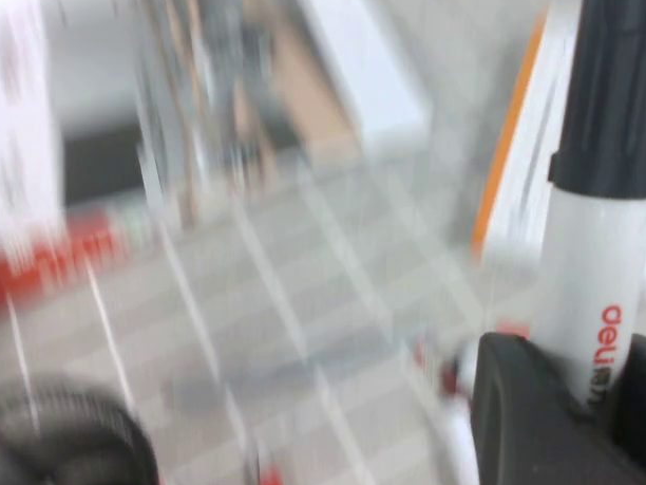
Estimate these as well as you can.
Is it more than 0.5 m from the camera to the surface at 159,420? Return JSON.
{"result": false}
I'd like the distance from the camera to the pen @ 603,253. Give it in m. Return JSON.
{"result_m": 0.095}
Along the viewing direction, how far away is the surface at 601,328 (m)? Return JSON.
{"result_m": 0.099}
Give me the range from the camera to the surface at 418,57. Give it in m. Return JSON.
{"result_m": 0.540}
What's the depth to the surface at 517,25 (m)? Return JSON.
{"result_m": 0.556}
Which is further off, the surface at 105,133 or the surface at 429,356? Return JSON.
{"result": "surface at 105,133"}
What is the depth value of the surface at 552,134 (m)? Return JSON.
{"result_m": 0.454}
